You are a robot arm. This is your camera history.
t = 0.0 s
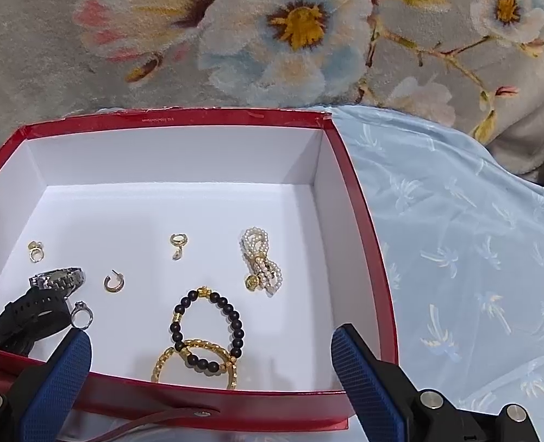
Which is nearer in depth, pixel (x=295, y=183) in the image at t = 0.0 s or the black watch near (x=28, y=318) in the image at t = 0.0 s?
The black watch near (x=28, y=318) in the image at t = 0.0 s
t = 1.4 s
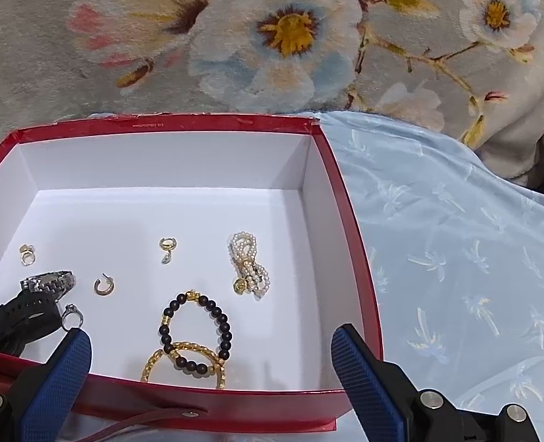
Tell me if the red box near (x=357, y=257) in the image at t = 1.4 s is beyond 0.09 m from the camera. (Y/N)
Y
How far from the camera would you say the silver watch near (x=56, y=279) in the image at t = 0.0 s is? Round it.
Around 0.24 m
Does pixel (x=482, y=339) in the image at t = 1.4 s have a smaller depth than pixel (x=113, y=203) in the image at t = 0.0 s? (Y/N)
Y
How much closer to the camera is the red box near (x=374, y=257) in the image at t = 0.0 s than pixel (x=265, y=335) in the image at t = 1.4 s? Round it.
0.05 m
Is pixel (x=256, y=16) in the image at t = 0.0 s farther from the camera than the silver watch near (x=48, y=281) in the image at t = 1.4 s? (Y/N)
Y
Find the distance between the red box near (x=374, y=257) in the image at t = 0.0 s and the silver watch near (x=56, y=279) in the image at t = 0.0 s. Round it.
Around 0.25 m
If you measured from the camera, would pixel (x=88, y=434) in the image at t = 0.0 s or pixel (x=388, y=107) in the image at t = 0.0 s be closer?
Pixel (x=88, y=434) in the image at t = 0.0 s
